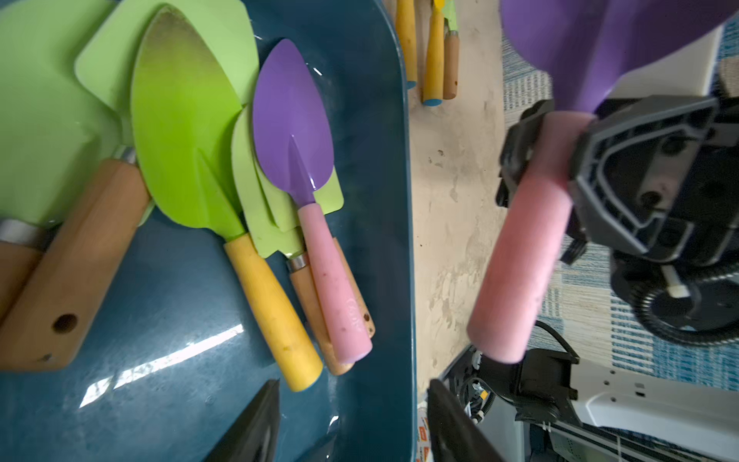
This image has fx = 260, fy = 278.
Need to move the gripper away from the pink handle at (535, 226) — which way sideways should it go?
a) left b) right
a
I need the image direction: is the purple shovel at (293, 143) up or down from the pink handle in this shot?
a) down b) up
b
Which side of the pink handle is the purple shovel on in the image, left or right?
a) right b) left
b
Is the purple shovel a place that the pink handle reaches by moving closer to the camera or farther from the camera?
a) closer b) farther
b
